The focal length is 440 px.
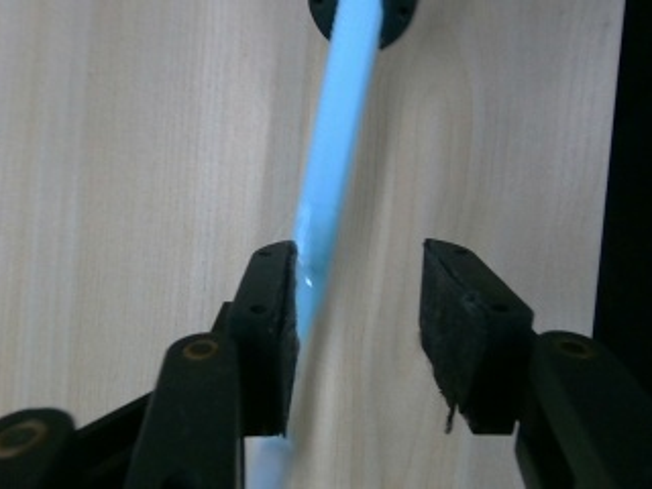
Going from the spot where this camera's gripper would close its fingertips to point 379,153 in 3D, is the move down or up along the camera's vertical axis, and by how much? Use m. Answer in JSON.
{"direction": "up", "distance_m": 0.039}

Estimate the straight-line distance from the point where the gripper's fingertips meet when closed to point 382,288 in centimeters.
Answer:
4.9

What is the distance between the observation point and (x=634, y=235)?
171 millimetres

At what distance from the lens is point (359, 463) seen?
0.529 feet

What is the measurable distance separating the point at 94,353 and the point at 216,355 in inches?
4.74

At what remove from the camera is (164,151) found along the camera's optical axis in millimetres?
160

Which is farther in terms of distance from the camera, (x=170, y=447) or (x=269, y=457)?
(x=269, y=457)

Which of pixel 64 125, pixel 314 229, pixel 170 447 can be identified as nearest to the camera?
pixel 170 447

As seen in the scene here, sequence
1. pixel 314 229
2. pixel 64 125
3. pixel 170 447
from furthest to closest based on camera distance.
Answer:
pixel 64 125 → pixel 314 229 → pixel 170 447

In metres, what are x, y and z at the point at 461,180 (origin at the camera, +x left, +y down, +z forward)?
(-0.048, -0.023, 0.157)

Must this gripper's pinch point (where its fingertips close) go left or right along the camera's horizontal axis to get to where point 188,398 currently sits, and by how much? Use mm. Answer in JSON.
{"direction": "left", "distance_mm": 28}

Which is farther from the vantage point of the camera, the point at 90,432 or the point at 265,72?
the point at 265,72

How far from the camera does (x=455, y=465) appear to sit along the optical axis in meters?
0.160

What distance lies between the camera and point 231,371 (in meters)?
0.064

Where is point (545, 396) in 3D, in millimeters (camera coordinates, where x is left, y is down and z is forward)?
(-31, 22, 63)

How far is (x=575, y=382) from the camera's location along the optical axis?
2.38 inches

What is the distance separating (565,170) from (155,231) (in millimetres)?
149

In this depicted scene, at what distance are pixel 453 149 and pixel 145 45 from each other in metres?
0.117

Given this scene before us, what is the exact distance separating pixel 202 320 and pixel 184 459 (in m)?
0.116

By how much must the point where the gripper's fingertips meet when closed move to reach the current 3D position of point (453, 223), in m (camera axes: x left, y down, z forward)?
(-0.036, -0.014, 0.045)

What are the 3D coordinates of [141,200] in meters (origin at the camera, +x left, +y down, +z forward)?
(0.068, -0.016, 0.161)

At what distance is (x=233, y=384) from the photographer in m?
0.062

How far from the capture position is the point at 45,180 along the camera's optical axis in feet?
0.529

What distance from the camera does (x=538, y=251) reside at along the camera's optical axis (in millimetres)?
157

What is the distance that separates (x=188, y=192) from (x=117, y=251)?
3.5cm

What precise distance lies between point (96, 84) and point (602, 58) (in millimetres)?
181

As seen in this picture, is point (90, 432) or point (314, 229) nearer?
point (90, 432)
